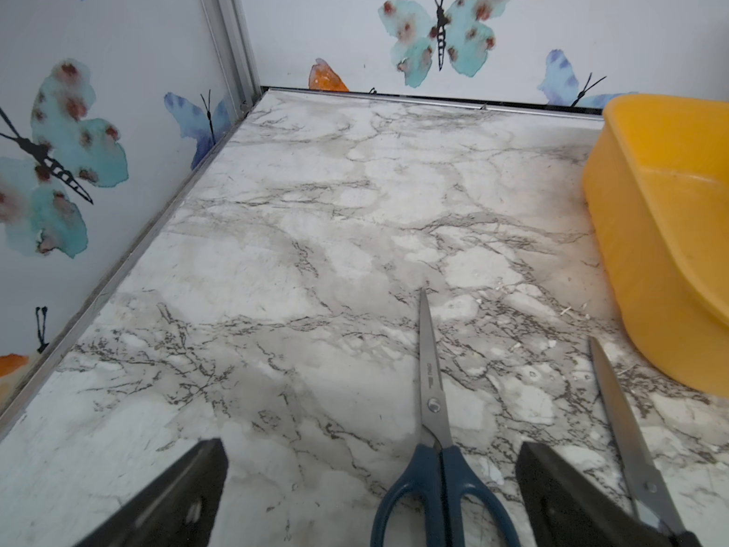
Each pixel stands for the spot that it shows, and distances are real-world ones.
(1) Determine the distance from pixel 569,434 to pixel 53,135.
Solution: approx. 43.1 centimetres
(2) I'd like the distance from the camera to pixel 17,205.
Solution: approx. 25.0 centimetres
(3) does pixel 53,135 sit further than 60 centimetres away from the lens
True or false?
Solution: false
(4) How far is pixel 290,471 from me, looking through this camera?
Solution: approx. 16.4 centimetres
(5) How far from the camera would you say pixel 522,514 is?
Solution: approx. 15.2 centimetres
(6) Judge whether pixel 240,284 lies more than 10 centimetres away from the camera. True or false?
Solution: true
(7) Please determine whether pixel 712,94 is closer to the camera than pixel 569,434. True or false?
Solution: false
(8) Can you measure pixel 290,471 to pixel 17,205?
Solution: approx. 28.7 centimetres
